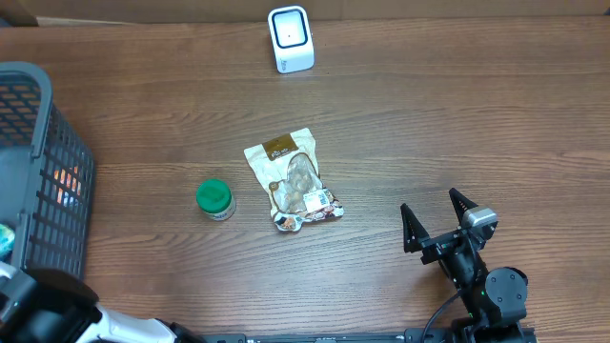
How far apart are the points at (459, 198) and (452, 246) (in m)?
0.102
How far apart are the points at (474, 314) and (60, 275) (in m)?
0.566
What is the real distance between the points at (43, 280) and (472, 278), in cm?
56.8
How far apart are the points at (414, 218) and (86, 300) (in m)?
0.484
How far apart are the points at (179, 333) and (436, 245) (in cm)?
43.0
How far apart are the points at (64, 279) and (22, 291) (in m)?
0.072
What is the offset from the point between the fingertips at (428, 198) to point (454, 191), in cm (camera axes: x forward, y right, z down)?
0.3, 4.6, -1.3
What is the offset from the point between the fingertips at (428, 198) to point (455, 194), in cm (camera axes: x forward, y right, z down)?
0.4, 4.7, -0.6
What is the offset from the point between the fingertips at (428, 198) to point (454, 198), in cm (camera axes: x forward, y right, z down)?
1.0, 4.8, 0.1
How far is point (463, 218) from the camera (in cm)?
75.9
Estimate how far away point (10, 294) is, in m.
0.394
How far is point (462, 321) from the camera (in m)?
0.705
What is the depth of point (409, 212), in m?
0.720
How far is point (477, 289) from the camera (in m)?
0.619
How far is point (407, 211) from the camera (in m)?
0.724
